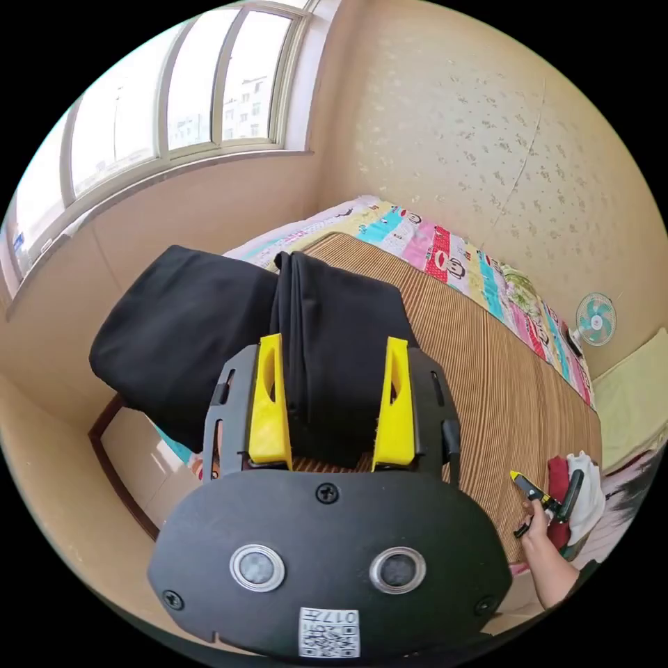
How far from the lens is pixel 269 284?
309 millimetres
